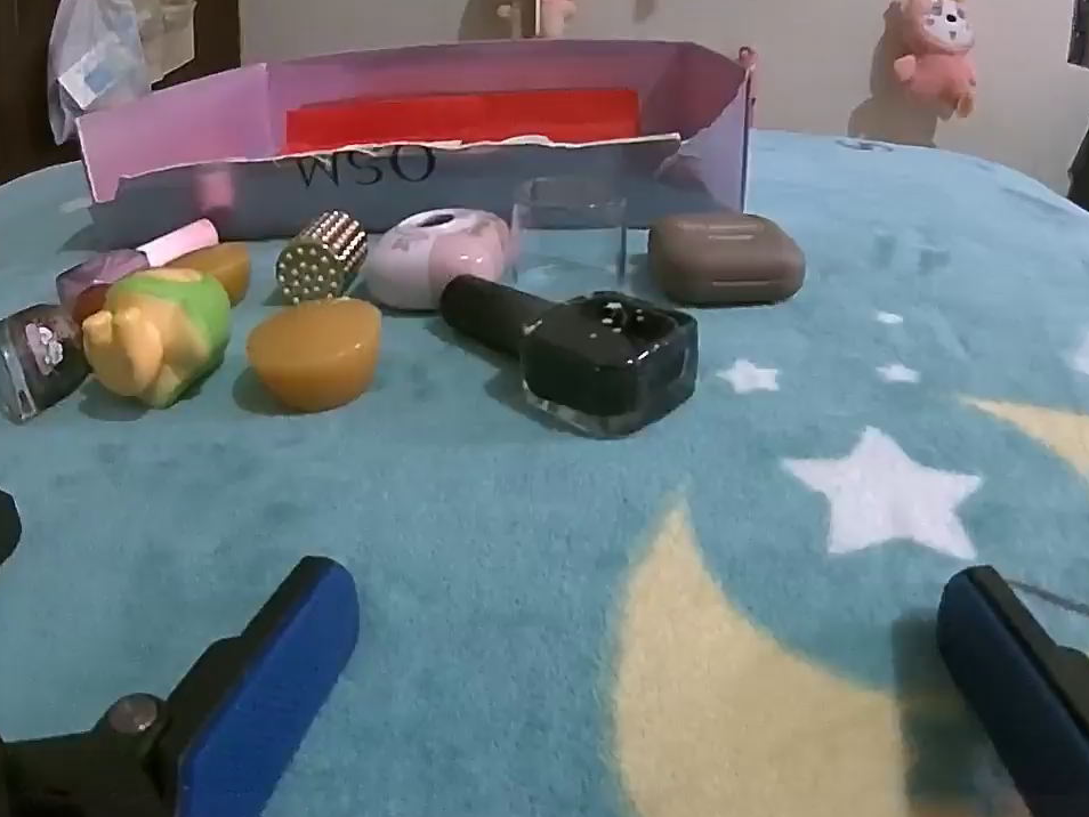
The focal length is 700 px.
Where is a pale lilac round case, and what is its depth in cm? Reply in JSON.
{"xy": [440, 259], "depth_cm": 20.4}
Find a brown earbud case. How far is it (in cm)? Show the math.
Location: (725, 261)
Opposite edges: (645, 260), (805, 260)
Span in pixels = 805 - 645 = 160 px
Real span ≈ 5.3 cm
Distance from the camera = focal length × real span / span in pixels = 700 × 5.3 / 160 = 23.2 cm
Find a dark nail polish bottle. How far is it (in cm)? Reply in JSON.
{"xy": [586, 345], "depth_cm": 15.9}
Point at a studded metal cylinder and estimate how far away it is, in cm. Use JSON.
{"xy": [323, 253], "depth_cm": 21.0}
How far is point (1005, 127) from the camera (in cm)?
126.6
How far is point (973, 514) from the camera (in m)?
0.136
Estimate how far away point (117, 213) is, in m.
0.252
